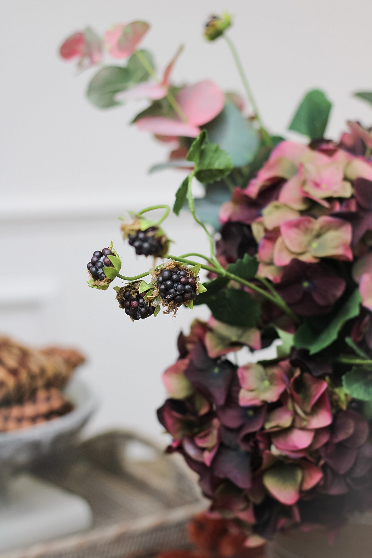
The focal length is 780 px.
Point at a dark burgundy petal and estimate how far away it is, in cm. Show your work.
Location: (209, 374)
Edges: (193, 348), (225, 399)
Apparent size = √((225 − 193)² + (399 − 348)²) = 60 px
Actual size ≈ 2.6 cm
Distance from the camera = focal length × actual size / apparent size = 780 × 2.6 / 60 = 33.8 cm
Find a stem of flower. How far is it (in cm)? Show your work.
Location: (248, 91)
Edges: (224, 33), (270, 146)
Apparent size = √((270 − 224)² + (146 − 33)²) = 122 px
Actual size ≈ 5.9 cm
Distance from the camera = focal length × actual size / apparent size = 780 × 5.9 / 122 = 37.7 cm
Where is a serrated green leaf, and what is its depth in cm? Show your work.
Location: (328, 331)
Edges: (297, 348), (361, 300)
Apparent size = √((361 − 297)² + (348 − 300)²) = 80 px
Actual size ≈ 3.3 cm
Distance from the camera = focal length × actual size / apparent size = 780 × 3.3 / 80 = 32.2 cm
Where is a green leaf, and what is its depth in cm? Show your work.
Location: (116, 81)
Edges: (89, 99), (151, 57)
Apparent size = √((151 − 89)² + (99 − 57)²) = 75 px
Actual size ≈ 3.7 cm
Distance from the camera = focal length × actual size / apparent size = 780 × 3.7 / 75 = 38.5 cm
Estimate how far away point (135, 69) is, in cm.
38.7
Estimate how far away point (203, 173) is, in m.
0.308
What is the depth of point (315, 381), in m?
0.321
